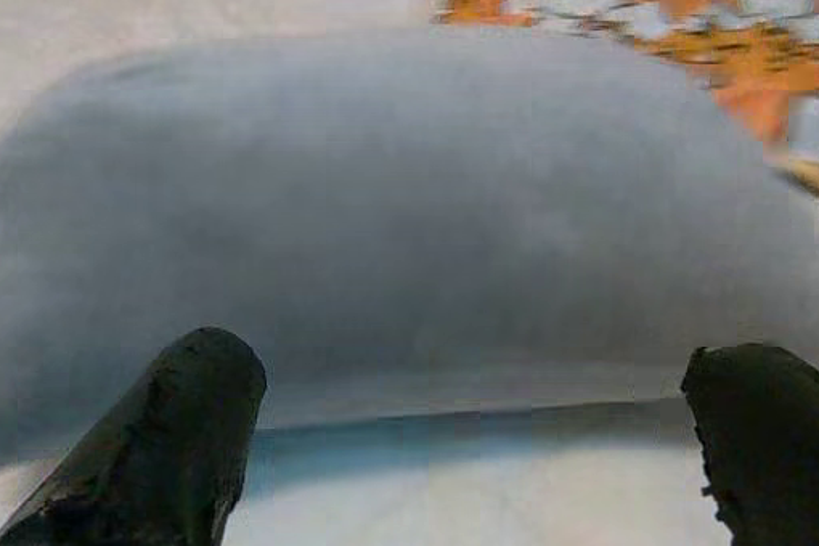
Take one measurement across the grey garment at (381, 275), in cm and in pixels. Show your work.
Physical size ≈ 15.3 cm
Endpoints: (354, 35), (398, 413)
Size in the image = sqrt((398 - 354)^2 + (413 - 35)^2) = 381 px
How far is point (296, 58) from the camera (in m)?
0.242
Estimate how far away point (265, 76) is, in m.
0.234
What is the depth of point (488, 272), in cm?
23.7
